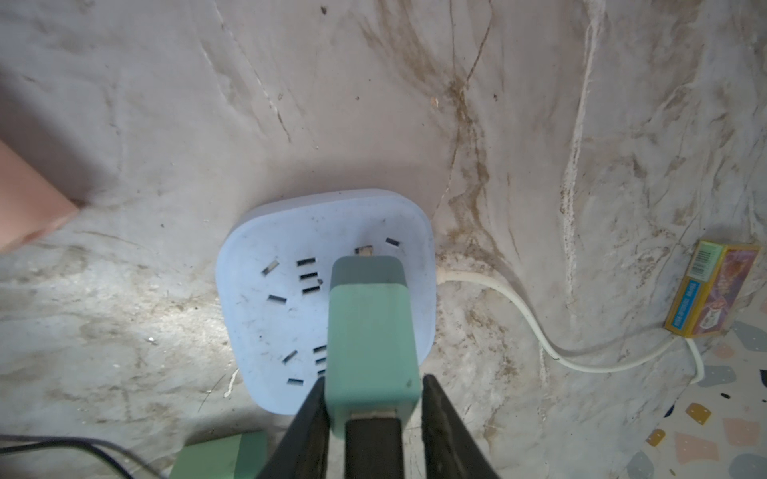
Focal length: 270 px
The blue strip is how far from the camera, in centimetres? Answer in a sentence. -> The depth at the blue strip is 25.4 centimetres.
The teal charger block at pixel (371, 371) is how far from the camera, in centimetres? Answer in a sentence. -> The depth at the teal charger block at pixel (371, 371) is 7.3 centimetres.
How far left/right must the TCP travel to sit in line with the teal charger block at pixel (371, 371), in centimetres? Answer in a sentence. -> Compared with the fingertips, the teal charger block at pixel (371, 371) sits off to the side by 0.2 centimetres left.
